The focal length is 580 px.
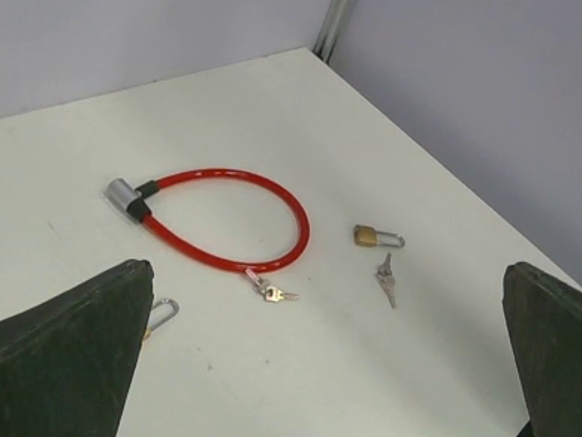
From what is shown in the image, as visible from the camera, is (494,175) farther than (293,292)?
Yes

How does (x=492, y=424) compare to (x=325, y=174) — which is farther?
(x=325, y=174)

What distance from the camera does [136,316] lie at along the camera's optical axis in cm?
14.4

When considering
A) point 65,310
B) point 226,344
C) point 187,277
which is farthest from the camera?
point 187,277

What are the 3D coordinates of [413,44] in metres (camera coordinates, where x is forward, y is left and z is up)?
(0.976, -0.211, 0.300)

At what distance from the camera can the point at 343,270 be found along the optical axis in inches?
29.55

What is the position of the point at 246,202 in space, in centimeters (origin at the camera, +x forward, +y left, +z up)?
(78.3, 5.9, 2.2)

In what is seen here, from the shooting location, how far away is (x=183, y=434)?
1.849 ft

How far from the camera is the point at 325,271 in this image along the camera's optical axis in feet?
2.43

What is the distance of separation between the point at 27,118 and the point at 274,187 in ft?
1.09

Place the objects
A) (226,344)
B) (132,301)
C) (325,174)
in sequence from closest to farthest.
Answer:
(132,301)
(226,344)
(325,174)

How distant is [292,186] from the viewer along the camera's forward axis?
829mm

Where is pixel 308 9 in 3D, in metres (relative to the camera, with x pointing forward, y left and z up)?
(1.019, -0.032, 0.371)

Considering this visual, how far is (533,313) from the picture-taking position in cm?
12.5

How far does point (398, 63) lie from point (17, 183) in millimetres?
640

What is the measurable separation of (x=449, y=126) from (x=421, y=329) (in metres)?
0.41

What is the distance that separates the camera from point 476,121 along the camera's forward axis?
94.3 centimetres

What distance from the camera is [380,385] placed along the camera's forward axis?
2.141 feet

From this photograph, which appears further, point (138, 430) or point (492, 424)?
point (492, 424)

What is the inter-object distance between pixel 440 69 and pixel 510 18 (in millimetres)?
150

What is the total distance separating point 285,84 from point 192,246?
40.5 cm

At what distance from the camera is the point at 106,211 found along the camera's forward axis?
713 millimetres

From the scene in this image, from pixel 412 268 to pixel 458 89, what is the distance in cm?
34.5
